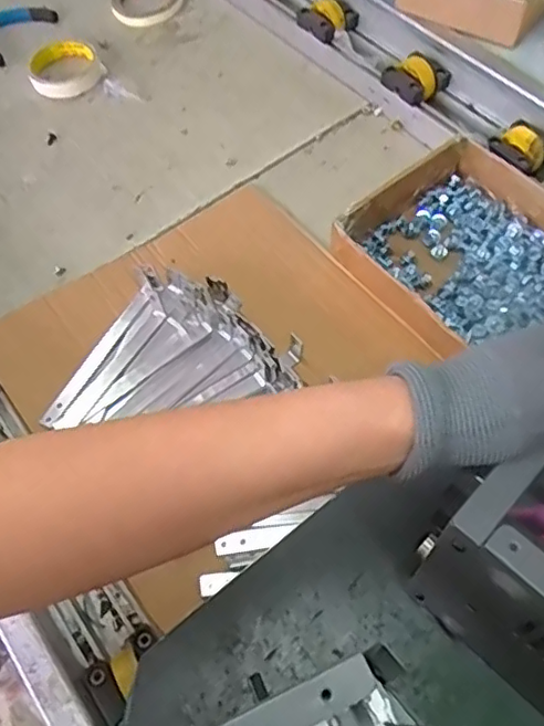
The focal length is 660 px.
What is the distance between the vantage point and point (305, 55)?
798 millimetres

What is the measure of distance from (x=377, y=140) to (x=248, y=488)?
21.08 inches

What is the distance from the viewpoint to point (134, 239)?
2.174 feet

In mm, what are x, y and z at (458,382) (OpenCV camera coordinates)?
(82, 9, 291)

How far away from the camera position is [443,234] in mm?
643

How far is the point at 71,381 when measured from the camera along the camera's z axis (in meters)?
0.577

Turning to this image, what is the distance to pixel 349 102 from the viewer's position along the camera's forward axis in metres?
0.806

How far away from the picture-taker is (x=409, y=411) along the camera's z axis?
0.285 metres

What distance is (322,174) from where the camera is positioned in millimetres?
701

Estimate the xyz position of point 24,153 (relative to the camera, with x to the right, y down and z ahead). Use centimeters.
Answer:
(-27.6, -23.5, 72.5)

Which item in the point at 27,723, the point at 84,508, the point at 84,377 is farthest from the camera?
the point at 84,377

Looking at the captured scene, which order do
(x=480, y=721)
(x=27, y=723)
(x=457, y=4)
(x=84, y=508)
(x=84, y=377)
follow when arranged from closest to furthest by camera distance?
1. (x=84, y=508)
2. (x=480, y=721)
3. (x=27, y=723)
4. (x=84, y=377)
5. (x=457, y=4)

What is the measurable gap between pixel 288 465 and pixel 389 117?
1.826 feet

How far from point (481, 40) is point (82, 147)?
44.2cm

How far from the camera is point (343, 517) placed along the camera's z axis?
441mm

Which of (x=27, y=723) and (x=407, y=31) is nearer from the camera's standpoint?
(x=27, y=723)

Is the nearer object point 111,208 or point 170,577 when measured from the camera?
point 170,577

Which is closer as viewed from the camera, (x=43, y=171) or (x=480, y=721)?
(x=480, y=721)

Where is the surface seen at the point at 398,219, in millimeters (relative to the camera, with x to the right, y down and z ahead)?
(126, -143, 651)

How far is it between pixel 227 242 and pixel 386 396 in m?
0.417

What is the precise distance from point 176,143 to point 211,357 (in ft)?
0.938

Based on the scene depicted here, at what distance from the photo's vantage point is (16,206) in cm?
69.9

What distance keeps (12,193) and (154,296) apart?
0.755 feet
